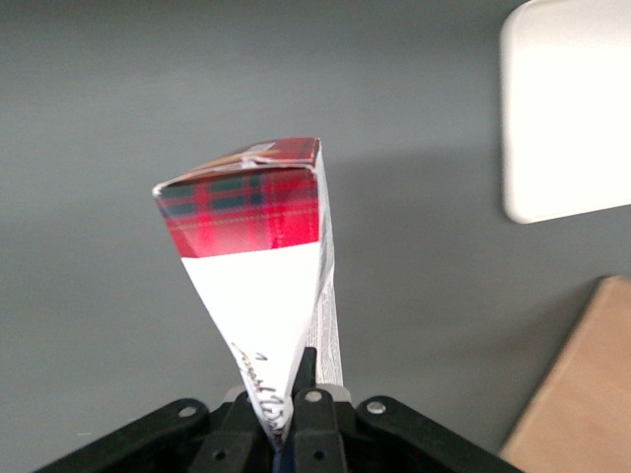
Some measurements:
Can you tell if the spot at pixel (130, 157) is more than 90 cm away from the camera? No.
how far the spot at pixel (548, 58) from the spot at pixel (38, 231)
(Unit: cm) Digits only. 66.1
Which sits closer to the camera, the spot at pixel (204, 415) or the spot at pixel (546, 299), in this frame? spot at pixel (204, 415)
Can you tell how far the spot at pixel (38, 231) is from the camera (cm)? Digits only. 47.9
The spot at pixel (516, 109) is how far from the camera (cm)? Digits only. 47.0
Distance of the spot at pixel (489, 94) from camera < 91 cm? Yes.
So how far away from us is the spot at pixel (548, 58) in this picture (cm)? Digits only. 45.4
Let me check the distance from the spot at pixel (204, 415) to the spot at pixel (130, 157). (Unit: cm) Digits only. 42.8
